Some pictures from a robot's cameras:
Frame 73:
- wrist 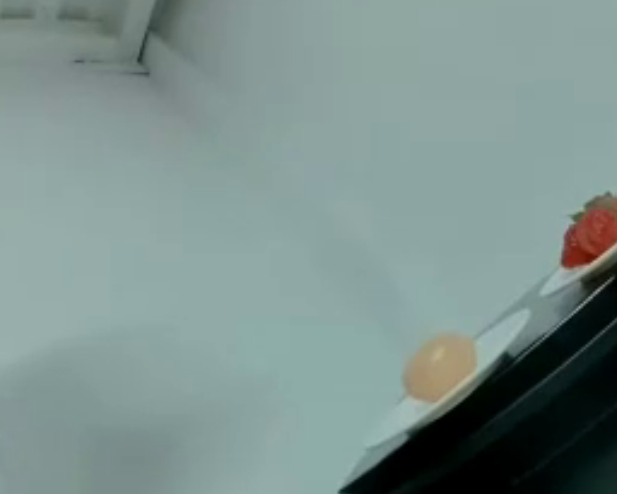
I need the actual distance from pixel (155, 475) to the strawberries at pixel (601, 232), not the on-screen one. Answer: Roughly 652 mm in a straight line.
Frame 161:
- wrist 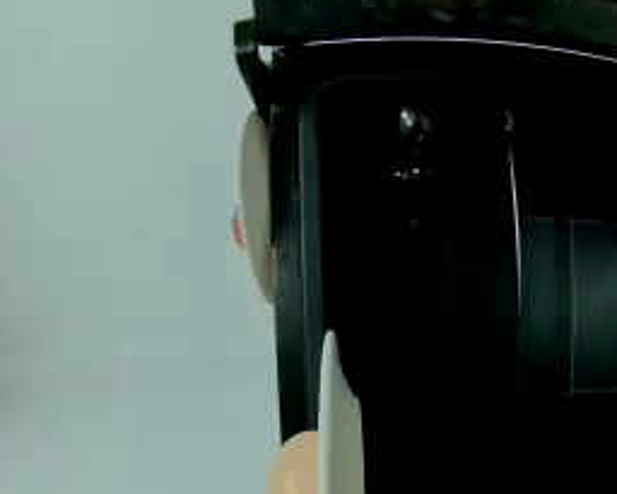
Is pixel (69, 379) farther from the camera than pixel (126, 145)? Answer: Yes.
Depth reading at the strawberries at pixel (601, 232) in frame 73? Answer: The depth is 203 mm.
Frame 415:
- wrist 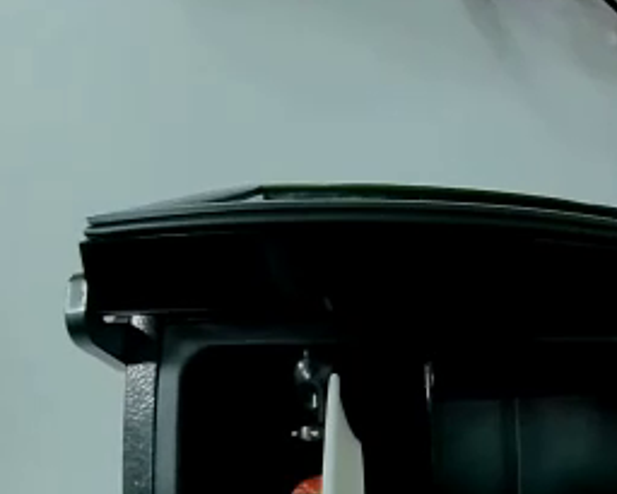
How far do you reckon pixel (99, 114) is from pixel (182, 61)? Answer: Around 198 mm, point to point.
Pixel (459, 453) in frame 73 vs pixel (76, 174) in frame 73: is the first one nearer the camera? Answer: Yes.
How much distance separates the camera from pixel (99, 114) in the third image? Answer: Estimated at 738 mm.
